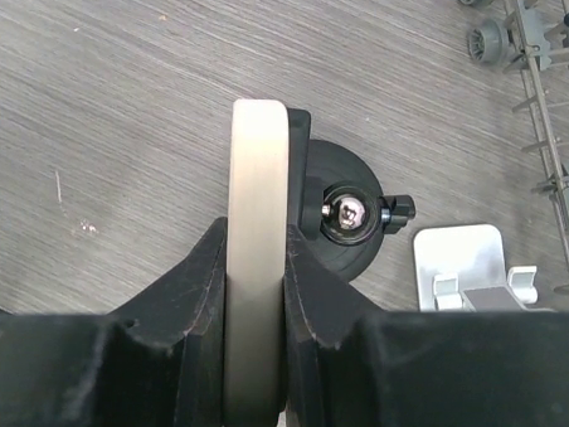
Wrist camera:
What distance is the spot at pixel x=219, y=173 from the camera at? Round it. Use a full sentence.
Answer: The camera depth at the spot at pixel x=219, y=173 is 37 cm.
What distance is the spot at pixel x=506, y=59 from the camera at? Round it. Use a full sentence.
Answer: The camera depth at the spot at pixel x=506, y=59 is 38 cm.
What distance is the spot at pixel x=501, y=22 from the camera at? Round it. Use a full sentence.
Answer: The camera depth at the spot at pixel x=501, y=22 is 35 cm.
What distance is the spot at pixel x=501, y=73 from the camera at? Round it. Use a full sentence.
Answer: The camera depth at the spot at pixel x=501, y=73 is 39 cm.
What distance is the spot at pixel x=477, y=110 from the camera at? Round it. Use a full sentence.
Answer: The camera depth at the spot at pixel x=477, y=110 is 38 cm.
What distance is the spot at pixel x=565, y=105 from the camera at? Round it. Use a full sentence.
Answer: The camera depth at the spot at pixel x=565, y=105 is 39 cm.
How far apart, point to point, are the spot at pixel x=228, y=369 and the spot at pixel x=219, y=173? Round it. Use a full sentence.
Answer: Between the spot at pixel x=228, y=369 and the spot at pixel x=219, y=173, the distance is 29 cm.
